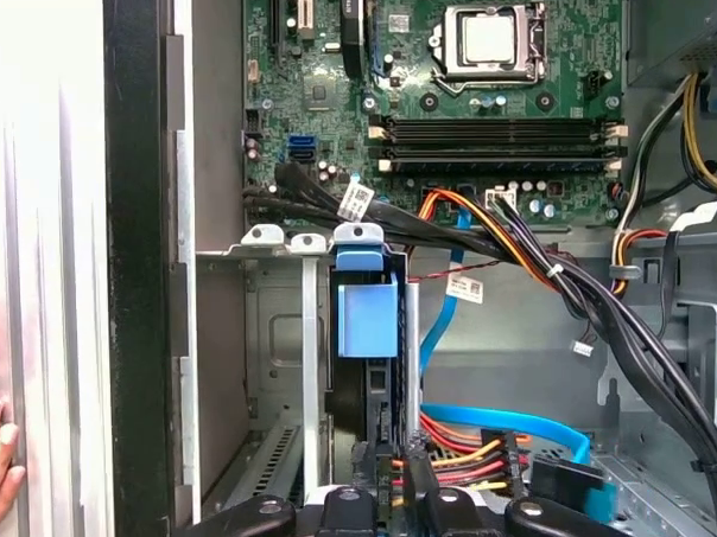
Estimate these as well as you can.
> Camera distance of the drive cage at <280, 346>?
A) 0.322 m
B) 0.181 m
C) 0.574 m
A
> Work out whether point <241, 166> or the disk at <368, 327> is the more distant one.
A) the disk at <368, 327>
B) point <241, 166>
B
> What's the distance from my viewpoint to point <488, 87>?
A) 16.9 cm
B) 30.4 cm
B
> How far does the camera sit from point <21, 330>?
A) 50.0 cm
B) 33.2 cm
B
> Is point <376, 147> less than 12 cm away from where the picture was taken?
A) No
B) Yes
A
